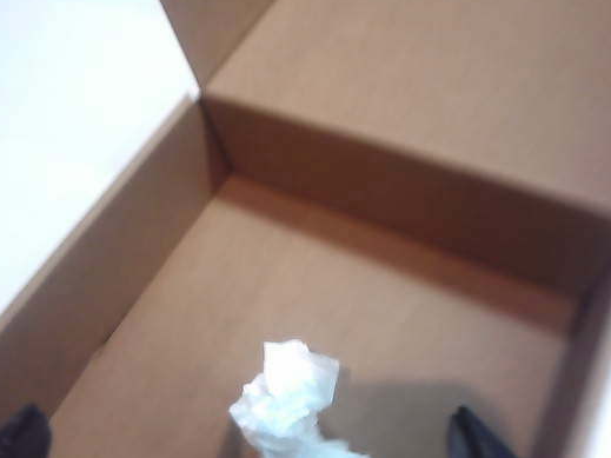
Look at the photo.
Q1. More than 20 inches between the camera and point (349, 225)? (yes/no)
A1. No.

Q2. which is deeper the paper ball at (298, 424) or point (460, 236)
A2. Point (460, 236).

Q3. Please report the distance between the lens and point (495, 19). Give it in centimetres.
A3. Approx. 24.7 centimetres.

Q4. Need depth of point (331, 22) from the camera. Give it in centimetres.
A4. Approx. 26.9 centimetres.

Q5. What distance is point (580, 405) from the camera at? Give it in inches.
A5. Approx. 6.8 inches.

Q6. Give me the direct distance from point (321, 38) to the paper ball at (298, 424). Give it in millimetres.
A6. Approx. 179 millimetres.

